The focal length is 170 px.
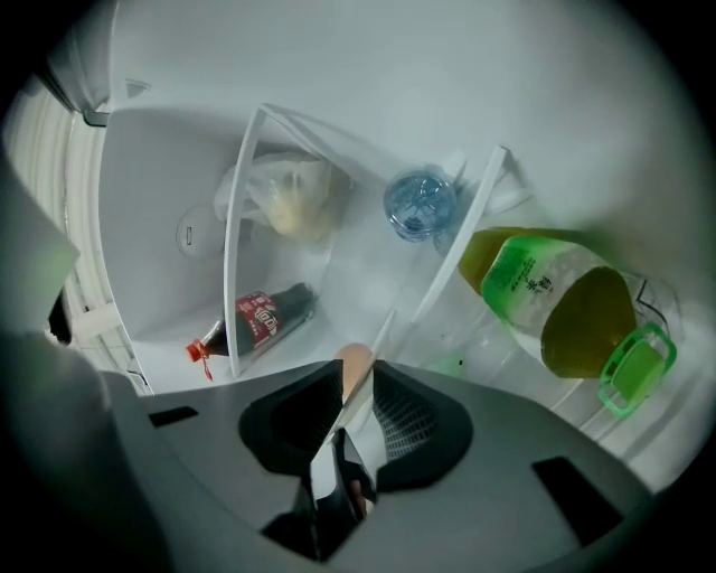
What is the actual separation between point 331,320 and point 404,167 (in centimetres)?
40.4

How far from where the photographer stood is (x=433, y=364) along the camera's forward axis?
0.330 meters

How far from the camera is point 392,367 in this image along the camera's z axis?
0.089m

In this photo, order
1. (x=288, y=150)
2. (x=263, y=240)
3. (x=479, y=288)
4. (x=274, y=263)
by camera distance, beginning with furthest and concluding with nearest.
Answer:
(x=274, y=263) > (x=263, y=240) > (x=288, y=150) > (x=479, y=288)

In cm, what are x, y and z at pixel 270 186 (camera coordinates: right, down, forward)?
(-13.3, -14.7, 21.7)

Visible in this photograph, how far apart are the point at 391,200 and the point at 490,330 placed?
309 mm

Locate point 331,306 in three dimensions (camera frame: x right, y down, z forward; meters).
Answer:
(-0.073, 0.062, 0.453)

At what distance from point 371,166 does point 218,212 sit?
284 mm

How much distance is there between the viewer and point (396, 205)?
0.161 metres

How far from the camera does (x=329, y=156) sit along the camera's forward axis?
20.7cm

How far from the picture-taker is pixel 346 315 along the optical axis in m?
0.445

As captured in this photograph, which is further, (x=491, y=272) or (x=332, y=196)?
(x=332, y=196)

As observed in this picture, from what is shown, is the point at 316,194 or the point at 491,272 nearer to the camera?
the point at 491,272

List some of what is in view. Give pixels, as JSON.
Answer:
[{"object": "egg", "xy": [354, 362]}]

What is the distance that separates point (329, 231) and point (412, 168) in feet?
0.745

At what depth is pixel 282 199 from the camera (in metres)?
0.222

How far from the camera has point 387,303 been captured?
0.397 m

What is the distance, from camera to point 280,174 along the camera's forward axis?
0.670 ft
